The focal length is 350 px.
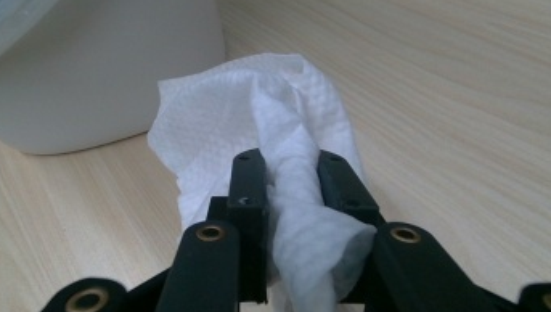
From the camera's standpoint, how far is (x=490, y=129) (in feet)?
0.679

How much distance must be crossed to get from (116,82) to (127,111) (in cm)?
2.3

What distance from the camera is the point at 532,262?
0.542 feet

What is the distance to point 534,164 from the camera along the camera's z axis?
192 millimetres

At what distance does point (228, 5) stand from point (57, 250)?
0.237 m

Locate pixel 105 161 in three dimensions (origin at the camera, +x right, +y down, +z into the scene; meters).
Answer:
(-0.113, 0.004, 0.224)

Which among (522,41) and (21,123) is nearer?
(21,123)

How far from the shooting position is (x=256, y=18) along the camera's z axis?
0.293m

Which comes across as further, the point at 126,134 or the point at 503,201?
the point at 126,134

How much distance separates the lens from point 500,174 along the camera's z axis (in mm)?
191

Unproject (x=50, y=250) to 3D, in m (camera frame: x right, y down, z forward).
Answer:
(-0.129, 0.054, 0.190)

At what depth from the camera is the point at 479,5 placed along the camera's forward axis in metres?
0.270

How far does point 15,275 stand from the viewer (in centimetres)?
18.4

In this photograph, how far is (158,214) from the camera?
197 millimetres

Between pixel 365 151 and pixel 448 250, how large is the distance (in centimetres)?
6.6

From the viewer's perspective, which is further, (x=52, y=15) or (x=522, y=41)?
(x=522, y=41)

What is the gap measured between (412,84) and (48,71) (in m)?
0.214
